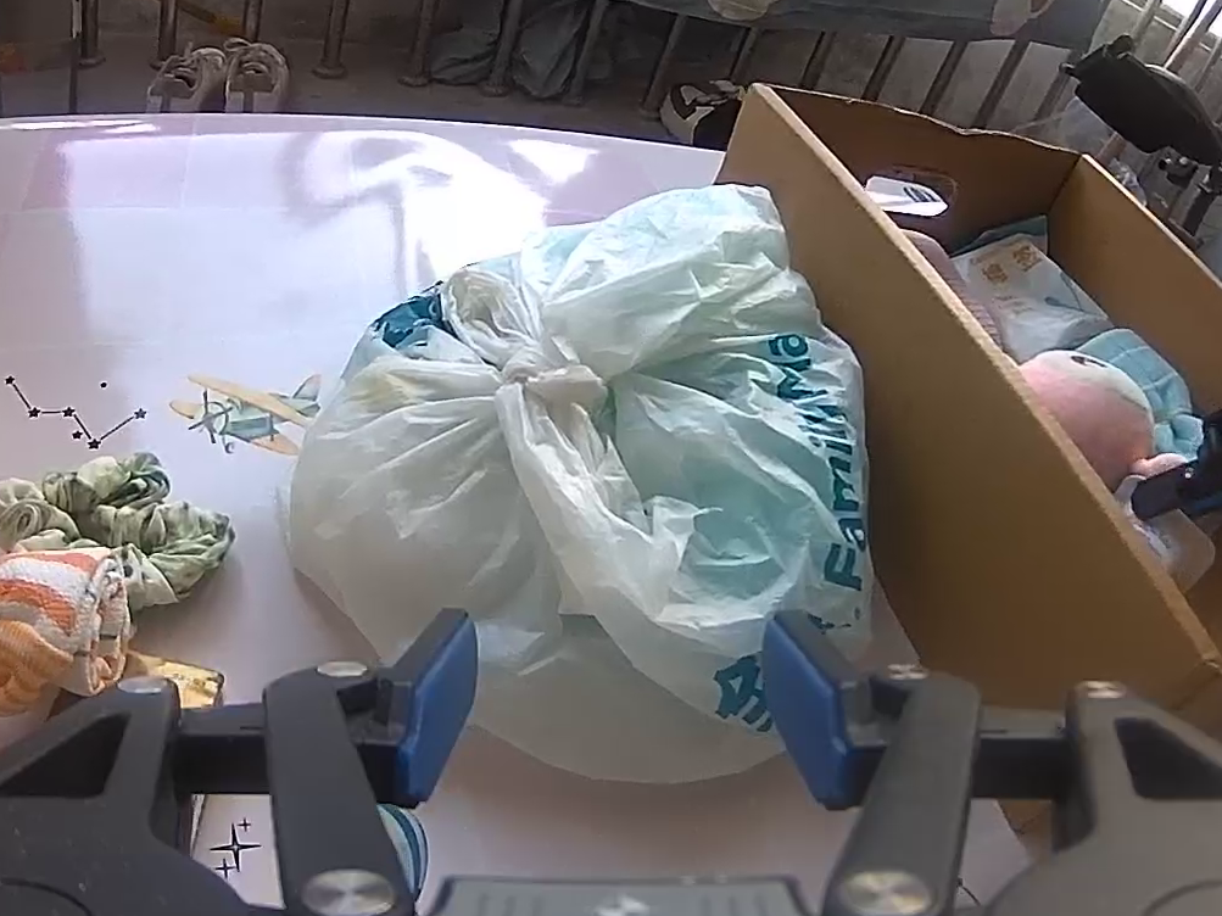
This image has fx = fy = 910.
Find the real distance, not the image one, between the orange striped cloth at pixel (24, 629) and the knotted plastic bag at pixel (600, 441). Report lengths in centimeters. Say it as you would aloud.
nineteen centimetres
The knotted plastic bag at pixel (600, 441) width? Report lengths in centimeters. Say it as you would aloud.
twenty centimetres
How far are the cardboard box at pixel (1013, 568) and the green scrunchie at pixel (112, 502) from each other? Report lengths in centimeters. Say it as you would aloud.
thirty-four centimetres
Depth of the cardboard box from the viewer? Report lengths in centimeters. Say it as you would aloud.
thirty-two centimetres
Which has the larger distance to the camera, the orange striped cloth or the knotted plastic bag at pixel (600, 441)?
the knotted plastic bag
